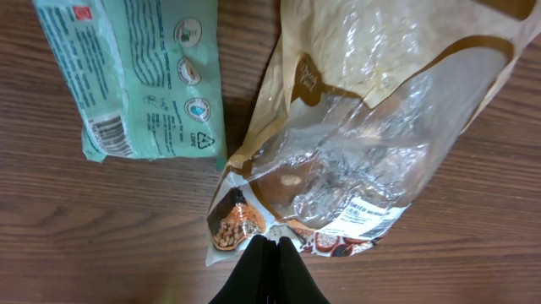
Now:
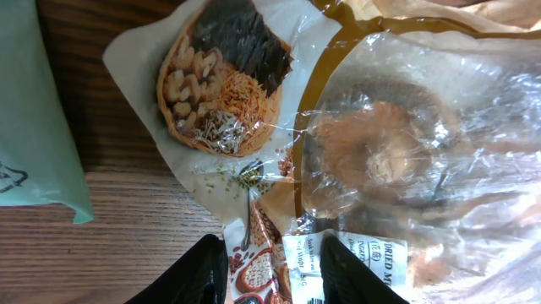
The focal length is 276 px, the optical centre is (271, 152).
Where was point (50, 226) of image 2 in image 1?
[189, 173]
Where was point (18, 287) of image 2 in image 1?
[161, 209]
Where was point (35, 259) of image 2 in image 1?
[175, 193]
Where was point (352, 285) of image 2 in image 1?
on the gripper
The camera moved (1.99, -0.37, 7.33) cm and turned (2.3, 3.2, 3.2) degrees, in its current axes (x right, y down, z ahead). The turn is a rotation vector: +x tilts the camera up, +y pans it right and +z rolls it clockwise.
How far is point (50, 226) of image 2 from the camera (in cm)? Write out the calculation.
Same point in image 1: (189, 173)
Lens distortion: small
Corrected for the turn = (189, 173) rotated by (-2.3, -3.2, -3.2) degrees = (173, 190)
Disparity in x = 173 − 50 = 123 px
Pixels from centre = 173 − 271 = -98 px
Depth = (focal length × move right − pixels from centre × move ahead) / disparity = (276 × 1.99 − (-98) × 7.33) / 123 = (549.24 − (-718.34)) / 123 = 1267.58 / 123 = 10.3 cm
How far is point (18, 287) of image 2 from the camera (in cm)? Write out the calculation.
Same point in image 1: (161, 209)
Lens distortion: small
Corrected for the turn = (161, 209) rotated by (-2.3, -3.2, -3.2) degrees = (145, 229)
Disparity in x = 145 − 18 = 127 px
Pixels from centre = 145 − 271 = -126 px
Depth = (focal length × move right − pixels from centre × move ahead) / disparity = (276 × 1.99 − (-126) × 7.33) / 127 = (549.24 − (-923.58)) / 127 = 1472.82 / 127 = 11.6 cm
